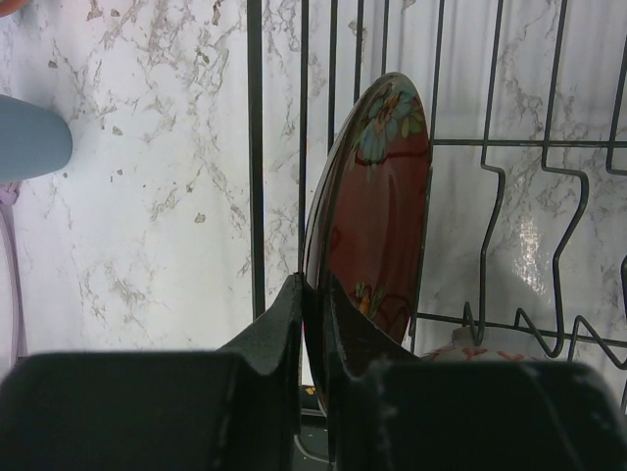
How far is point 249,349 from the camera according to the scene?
8.0 cm

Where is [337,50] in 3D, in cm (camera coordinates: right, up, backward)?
(1.2, 12.3, -25.1)

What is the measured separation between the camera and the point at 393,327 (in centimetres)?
20.2

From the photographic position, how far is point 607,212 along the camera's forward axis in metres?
0.221

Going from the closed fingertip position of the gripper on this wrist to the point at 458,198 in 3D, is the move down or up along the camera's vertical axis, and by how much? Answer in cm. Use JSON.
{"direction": "up", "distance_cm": 4.3}

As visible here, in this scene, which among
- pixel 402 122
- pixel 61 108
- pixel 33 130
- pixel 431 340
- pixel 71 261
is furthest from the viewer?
pixel 71 261

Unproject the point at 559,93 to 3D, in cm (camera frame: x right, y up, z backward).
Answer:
(13.8, 8.2, -21.8)

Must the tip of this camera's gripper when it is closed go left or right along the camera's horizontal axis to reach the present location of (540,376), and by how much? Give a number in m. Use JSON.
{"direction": "right", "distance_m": 0.021}

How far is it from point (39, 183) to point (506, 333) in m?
0.417

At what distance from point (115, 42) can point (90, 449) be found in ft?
1.164

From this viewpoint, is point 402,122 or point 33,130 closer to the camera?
point 402,122

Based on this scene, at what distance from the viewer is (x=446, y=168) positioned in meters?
0.245

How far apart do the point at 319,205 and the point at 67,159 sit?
30.8 centimetres

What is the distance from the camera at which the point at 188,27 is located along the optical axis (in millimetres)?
282

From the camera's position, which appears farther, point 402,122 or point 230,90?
point 230,90

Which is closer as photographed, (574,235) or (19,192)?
(574,235)

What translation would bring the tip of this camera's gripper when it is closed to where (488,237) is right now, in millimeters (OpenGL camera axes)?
(110, 18, -95)

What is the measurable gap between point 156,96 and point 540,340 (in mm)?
328

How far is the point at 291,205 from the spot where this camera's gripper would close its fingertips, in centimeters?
14.1

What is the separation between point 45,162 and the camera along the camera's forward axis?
31.6 centimetres

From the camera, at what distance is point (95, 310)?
14.43 inches

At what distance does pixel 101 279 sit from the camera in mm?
356

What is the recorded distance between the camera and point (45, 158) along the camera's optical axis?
1.029 feet

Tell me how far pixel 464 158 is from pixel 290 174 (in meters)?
0.118

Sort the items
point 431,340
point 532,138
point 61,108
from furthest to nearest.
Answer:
1. point 61,108
2. point 431,340
3. point 532,138

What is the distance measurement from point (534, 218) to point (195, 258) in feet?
0.823

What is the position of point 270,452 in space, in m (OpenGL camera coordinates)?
(-0.009, -0.039, -0.069)
